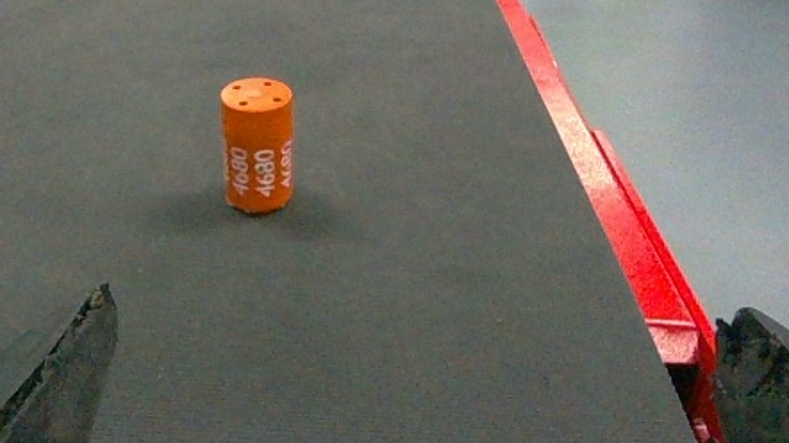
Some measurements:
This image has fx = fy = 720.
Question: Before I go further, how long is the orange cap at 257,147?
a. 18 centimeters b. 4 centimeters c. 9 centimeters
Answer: c

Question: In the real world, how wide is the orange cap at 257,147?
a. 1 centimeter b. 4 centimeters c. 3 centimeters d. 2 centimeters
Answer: b

